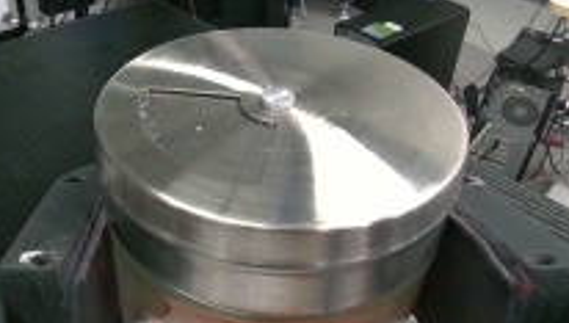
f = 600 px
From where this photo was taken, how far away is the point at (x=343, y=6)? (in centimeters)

250.5

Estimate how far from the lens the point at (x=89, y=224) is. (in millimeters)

75

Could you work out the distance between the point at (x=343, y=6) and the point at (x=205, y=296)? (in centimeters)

253.6

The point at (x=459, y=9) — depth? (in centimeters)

175.0

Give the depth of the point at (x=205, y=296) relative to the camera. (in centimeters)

6.4

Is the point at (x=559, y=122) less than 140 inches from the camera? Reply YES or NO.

YES

